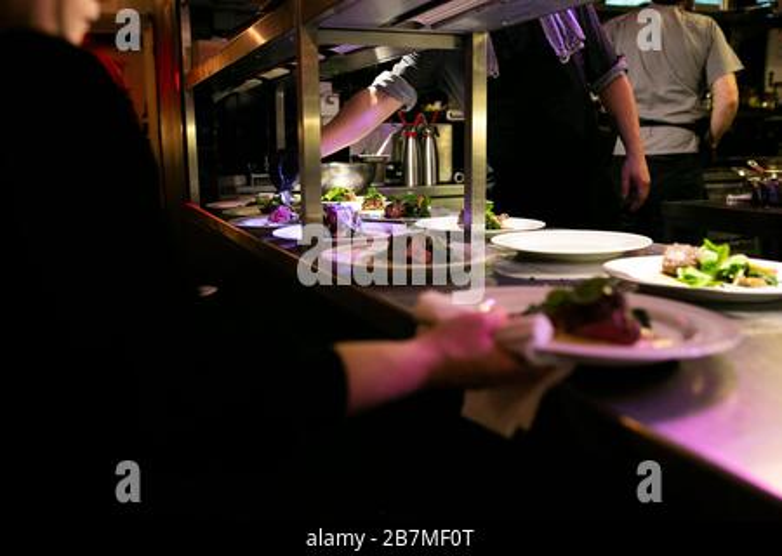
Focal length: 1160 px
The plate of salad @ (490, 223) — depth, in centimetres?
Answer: 239.3
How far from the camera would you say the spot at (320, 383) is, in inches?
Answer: 52.6
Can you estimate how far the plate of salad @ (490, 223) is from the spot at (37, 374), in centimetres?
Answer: 127.2
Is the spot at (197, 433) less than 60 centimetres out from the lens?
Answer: nope
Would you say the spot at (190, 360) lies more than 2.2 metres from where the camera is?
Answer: nope
